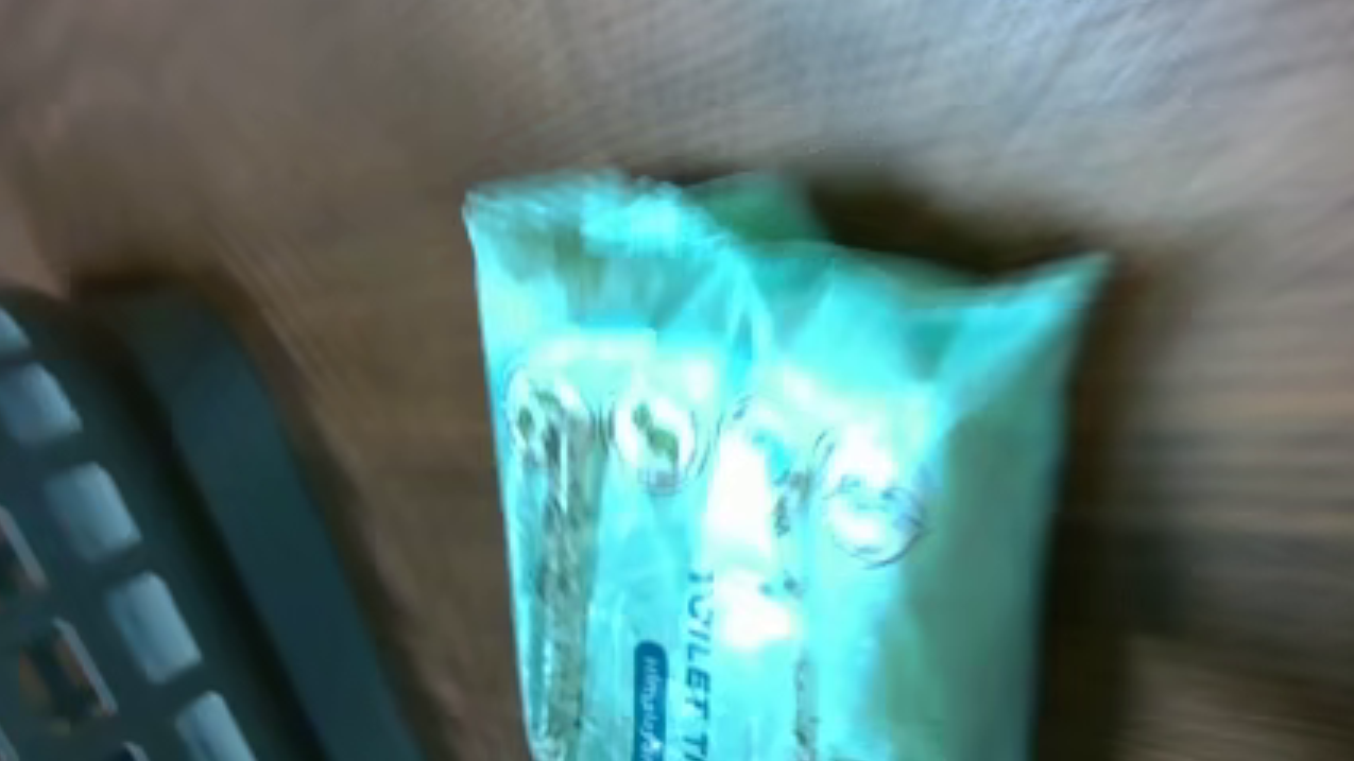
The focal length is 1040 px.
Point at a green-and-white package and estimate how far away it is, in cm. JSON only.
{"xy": [778, 396], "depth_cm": 10.5}
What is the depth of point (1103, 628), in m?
0.120
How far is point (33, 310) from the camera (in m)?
0.256
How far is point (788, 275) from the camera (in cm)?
10.4
